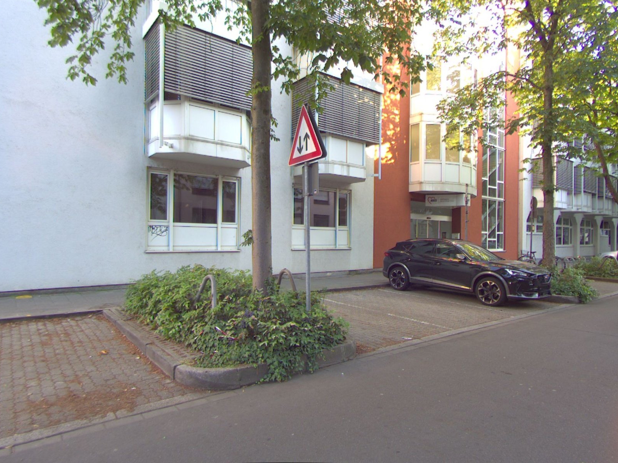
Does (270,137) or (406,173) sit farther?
(406,173)

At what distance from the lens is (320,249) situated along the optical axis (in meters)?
13.4

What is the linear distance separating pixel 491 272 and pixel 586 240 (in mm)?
29485

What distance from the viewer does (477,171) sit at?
826 inches

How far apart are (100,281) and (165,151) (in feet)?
11.2

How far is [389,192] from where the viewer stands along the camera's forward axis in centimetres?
1622

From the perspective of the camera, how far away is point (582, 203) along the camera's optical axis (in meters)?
27.3

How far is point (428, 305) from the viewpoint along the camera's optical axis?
28.7 ft

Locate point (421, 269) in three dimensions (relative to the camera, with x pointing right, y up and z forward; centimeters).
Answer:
(313, -100, 1074)

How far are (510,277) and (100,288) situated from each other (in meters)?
9.63

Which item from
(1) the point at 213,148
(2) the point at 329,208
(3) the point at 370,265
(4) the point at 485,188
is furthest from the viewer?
(4) the point at 485,188

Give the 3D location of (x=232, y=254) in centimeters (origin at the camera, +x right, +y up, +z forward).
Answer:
(-228, -65, 1124)

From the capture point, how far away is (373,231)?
15.6 m

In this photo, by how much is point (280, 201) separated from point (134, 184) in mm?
4533

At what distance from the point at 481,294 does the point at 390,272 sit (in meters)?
2.81

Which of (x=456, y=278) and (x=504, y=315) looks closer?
(x=504, y=315)

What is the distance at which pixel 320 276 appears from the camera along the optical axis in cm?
1270

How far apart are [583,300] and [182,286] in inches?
394

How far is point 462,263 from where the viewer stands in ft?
33.0

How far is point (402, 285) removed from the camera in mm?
11386

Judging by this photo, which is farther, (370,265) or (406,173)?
(406,173)

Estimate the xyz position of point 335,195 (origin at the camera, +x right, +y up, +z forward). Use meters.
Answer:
(0.95, 1.27, 13.91)

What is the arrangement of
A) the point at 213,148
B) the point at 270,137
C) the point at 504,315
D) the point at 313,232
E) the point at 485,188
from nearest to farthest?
the point at 270,137 → the point at 504,315 → the point at 213,148 → the point at 313,232 → the point at 485,188
